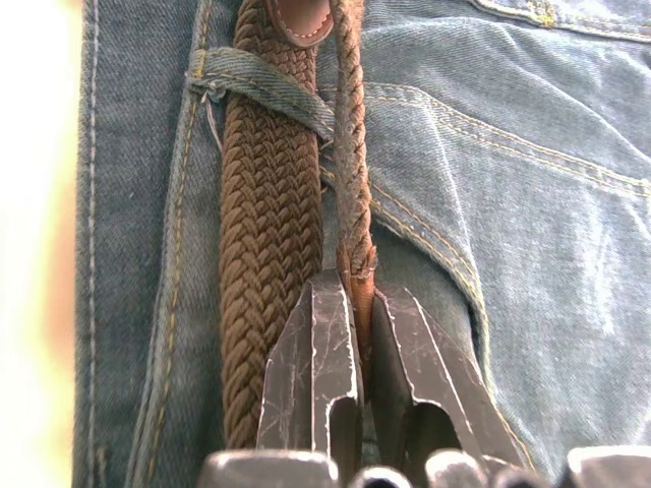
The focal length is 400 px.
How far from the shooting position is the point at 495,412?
0.193 feet

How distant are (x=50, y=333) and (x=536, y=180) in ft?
0.593

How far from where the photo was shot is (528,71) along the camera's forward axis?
0.188 meters

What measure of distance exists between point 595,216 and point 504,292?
0.078m

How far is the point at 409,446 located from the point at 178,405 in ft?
0.190

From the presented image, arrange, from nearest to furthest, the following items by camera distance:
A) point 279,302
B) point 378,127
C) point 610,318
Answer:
point 279,302 → point 378,127 → point 610,318

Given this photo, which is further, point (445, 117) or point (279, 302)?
point (445, 117)

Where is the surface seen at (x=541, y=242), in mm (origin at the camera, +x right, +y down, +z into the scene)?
(87, 0, 161)

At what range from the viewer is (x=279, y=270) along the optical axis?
0.095 m

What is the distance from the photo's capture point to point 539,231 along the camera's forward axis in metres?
0.162

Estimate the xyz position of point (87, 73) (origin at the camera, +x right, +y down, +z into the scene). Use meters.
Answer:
(-0.068, -0.048, 0.114)

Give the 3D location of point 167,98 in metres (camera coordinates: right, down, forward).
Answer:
(-0.048, -0.043, 0.120)

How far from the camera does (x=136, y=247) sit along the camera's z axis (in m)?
0.106

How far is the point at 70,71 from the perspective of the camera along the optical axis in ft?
0.368

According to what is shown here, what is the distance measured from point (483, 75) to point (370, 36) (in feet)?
0.187

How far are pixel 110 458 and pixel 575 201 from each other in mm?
196

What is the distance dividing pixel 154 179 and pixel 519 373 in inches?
5.27

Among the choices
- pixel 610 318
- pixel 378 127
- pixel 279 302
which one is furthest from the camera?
pixel 610 318

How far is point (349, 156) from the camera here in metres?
0.091

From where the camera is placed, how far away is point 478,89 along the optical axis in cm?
16.8

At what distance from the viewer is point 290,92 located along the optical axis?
118 mm

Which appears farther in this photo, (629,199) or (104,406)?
(629,199)

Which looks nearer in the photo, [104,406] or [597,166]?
[104,406]
